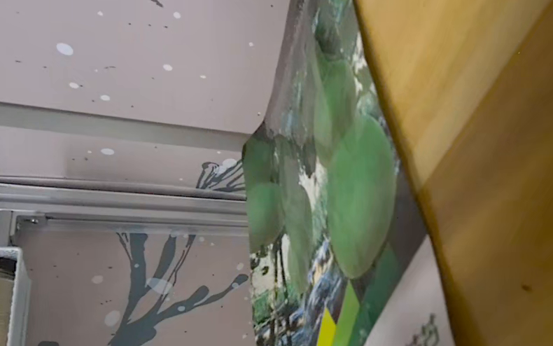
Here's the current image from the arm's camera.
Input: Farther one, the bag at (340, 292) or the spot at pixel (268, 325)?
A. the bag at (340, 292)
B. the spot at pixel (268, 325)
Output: B. the spot at pixel (268, 325)
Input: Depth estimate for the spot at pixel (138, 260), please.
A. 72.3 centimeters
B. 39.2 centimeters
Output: A. 72.3 centimeters
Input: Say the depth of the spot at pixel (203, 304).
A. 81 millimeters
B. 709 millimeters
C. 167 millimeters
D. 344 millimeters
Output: B. 709 millimeters
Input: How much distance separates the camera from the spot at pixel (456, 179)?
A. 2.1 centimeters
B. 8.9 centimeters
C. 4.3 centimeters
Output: B. 8.9 centimeters
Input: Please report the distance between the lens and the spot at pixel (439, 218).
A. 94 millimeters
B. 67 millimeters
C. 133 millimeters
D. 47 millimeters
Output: A. 94 millimeters
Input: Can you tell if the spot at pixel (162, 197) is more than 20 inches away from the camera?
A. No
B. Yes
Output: B. Yes
